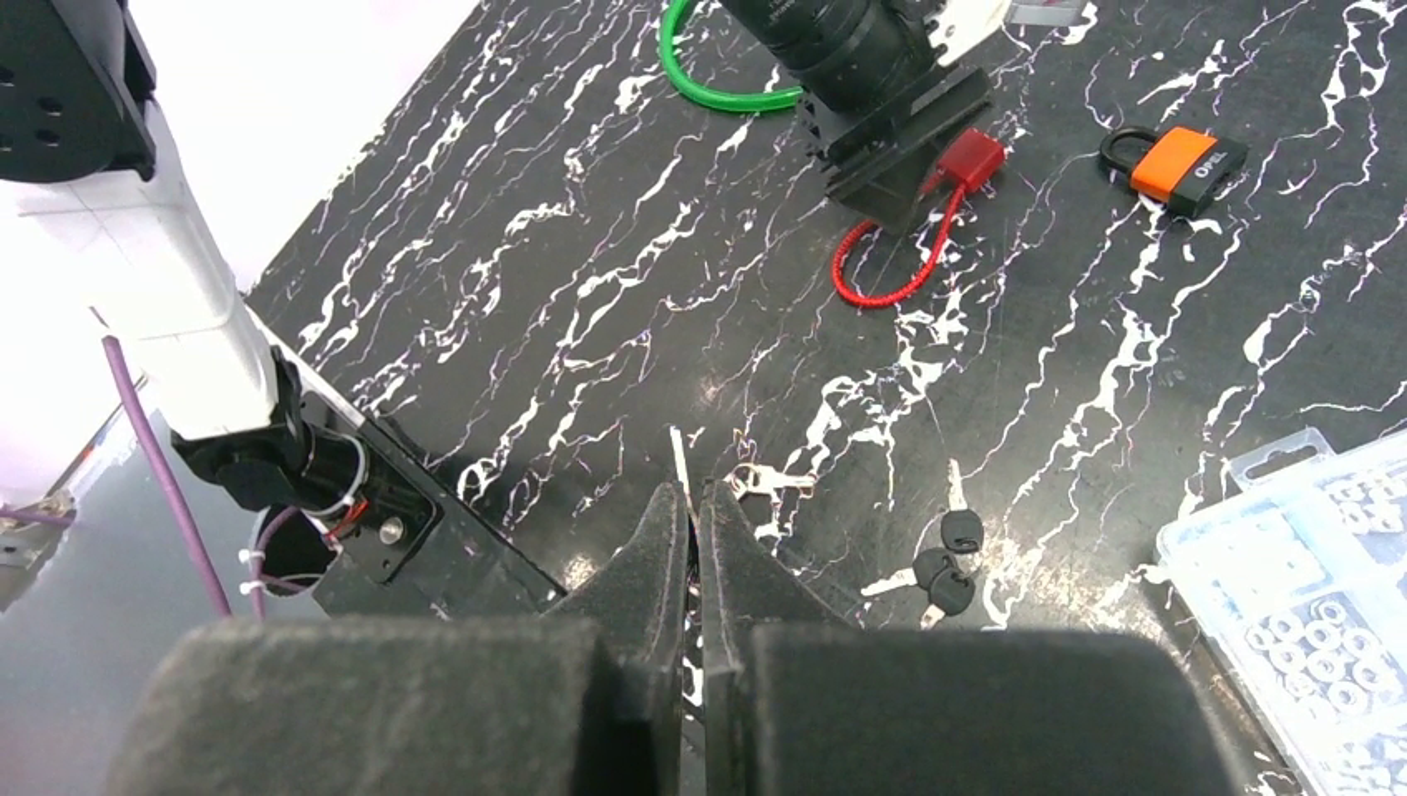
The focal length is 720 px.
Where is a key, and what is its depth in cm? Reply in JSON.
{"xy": [959, 526], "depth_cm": 39.7}
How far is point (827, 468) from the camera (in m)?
0.440
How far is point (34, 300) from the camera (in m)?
0.622
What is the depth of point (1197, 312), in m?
0.399
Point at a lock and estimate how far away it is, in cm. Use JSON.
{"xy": [1188, 161], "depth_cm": 41.1}
